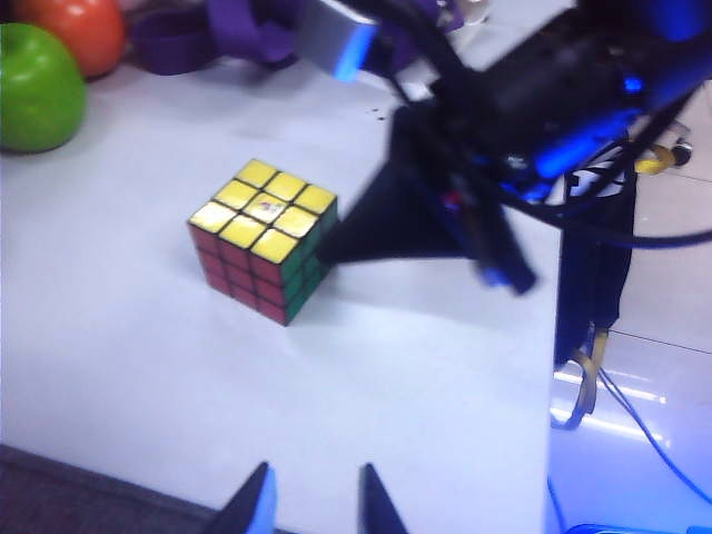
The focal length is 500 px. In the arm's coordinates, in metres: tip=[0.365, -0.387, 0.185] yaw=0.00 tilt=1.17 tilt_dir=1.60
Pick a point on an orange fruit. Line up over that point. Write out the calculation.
Orange fruit: at (83, 27)
Spot straight below the gripper: below the picture
Error right in the picture ≈ -0.206 m
Error up in the picture ≈ 0.332 m
Picture right, in the arm's axes = (cos(yaw), sin(yaw)) = (cos(0.00), sin(0.00)) = (1.000, 0.000)
Picture up, in the arm's axes = (-sin(yaw), cos(yaw)) = (0.000, 1.000)
Move = error right * picture right + error up * picture up = -0.206 * (1.000, 0.000) + 0.332 * (0.000, 1.000) = (-0.206, 0.332) m
New position = tip + move = (0.365, -0.387) + (-0.206, 0.332) = (0.159, -0.055) m
Distance to move = sqrt((-0.206)^2 + 0.332^2) = 0.391 m
Lined up already (within 0.02 m)? 0.391 >= 0.02, so no
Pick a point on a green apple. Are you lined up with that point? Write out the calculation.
Green apple: at (39, 90)
Spot straight below the gripper: below the picture
Error right in the picture ≈ -0.208 m
Error up in the picture ≈ 0.256 m
Picture right, in the arm's axes = (cos(yaw), sin(yaw)) = (cos(0.00), sin(0.00)) = (1.000, 0.000)
Picture up, in the arm's axes = (-sin(yaw), cos(yaw)) = (0.000, 1.000)
Move = error right * picture right + error up * picture up = -0.208 * (1.000, 0.000) + 0.256 * (0.000, 1.000) = (-0.208, 0.256) m
New position = tip + move = (0.365, -0.387) + (-0.208, 0.256) = (0.157, -0.131) m
Distance to move = sqrt((-0.208)^2 + 0.256^2) = 0.330 m
Lined up (within 0.02 m)? 0.330 >= 0.02, so no
